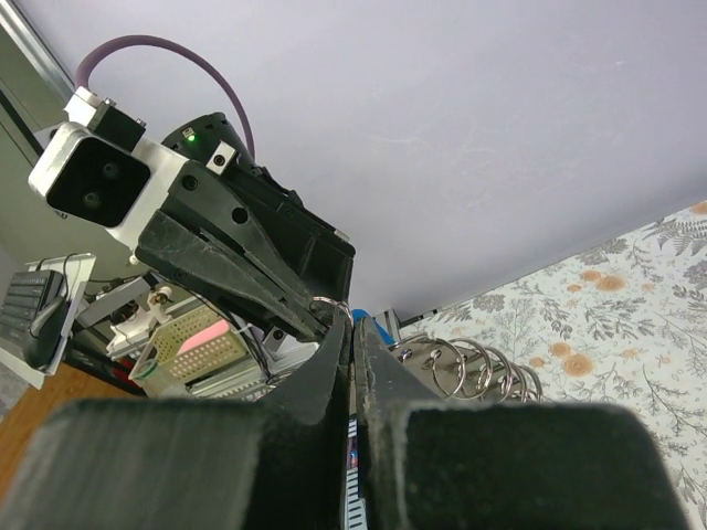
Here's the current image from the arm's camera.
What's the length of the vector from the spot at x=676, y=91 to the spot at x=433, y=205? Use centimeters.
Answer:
45.7 centimeters
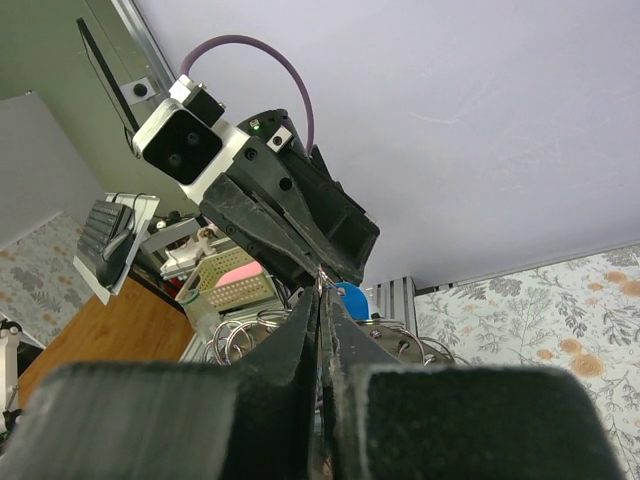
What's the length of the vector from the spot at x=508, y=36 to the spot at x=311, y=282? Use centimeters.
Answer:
61.3 centimeters
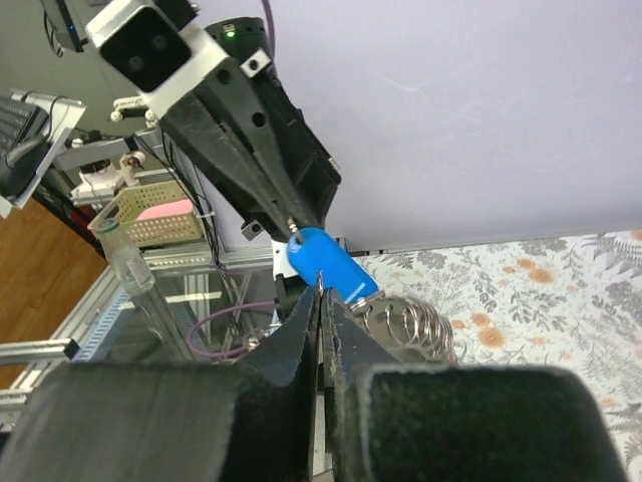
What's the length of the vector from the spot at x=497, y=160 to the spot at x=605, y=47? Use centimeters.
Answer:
24.1 centimeters
